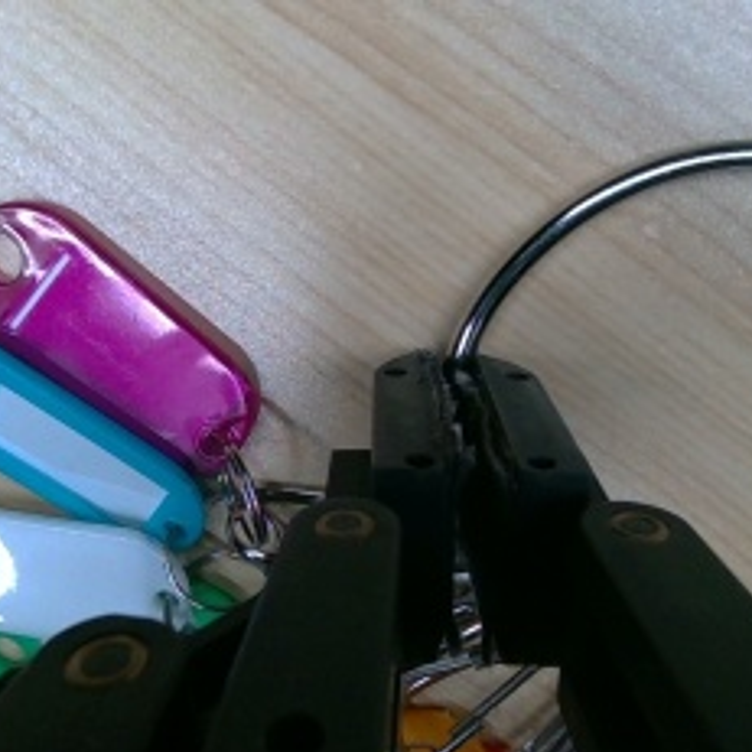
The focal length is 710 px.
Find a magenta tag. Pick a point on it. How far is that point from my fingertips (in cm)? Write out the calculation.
Where the fingertips would meet: pixel (445, 444), depth: about 11.2 cm
Magenta tag: pixel (63, 301), depth: about 9.6 cm
Forward = object depth - fingertip depth = 9.6 - 11.2 = -1.6 cm
Right of the fingertips: about -5.3 cm
Down from the fingertips: about -2.1 cm
Distance = sqrt(forward^2 + right^2 + down^2) = sqrt((-1.6)^2 + (-5.3)^2 + (-2.1)^2) = 5.9 cm
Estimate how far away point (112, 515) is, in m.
0.105
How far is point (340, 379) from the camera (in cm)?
10.4
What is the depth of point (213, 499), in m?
0.109
